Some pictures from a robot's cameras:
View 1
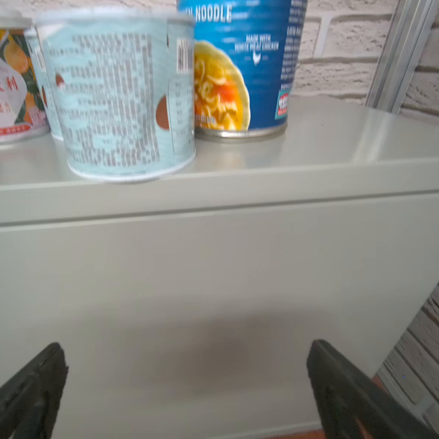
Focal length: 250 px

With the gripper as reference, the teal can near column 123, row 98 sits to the left.
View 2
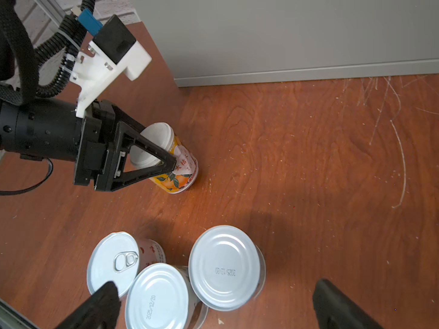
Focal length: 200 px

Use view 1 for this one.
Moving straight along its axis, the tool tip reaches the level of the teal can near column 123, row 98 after 5.4 centimeters.
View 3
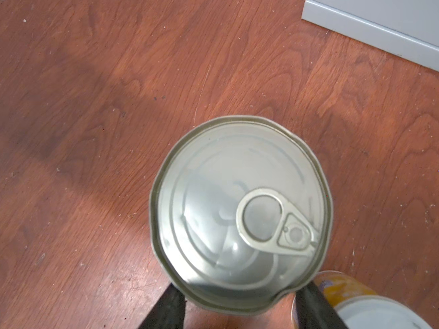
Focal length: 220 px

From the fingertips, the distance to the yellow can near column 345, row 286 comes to 8.2 centimeters.
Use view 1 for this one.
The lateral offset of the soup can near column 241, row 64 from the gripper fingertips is 3.2 centimeters to the right.
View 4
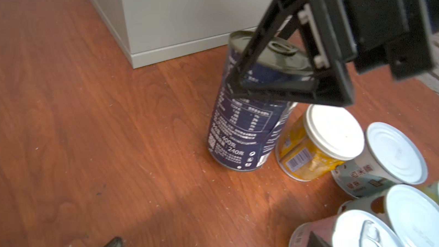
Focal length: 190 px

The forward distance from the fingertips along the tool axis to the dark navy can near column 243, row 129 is 8.4 centimeters.
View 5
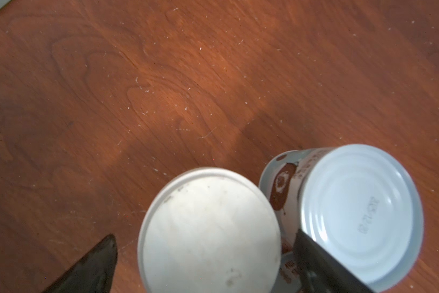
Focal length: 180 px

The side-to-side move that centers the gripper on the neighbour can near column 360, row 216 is 8.8 centimeters to the right.
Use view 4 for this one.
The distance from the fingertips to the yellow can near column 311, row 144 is 14.4 centimeters.
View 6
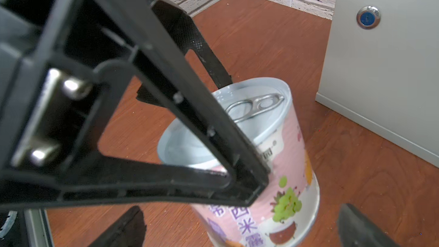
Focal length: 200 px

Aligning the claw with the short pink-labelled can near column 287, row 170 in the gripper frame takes 2.1 centimeters to the right and 2.3 centimeters up.
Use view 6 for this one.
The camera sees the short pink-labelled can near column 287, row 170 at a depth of 8.7 centimeters.
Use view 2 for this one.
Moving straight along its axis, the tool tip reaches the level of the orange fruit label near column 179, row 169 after 18.2 centimeters.
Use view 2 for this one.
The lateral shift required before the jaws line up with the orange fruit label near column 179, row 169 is 4.4 centimeters to the left.
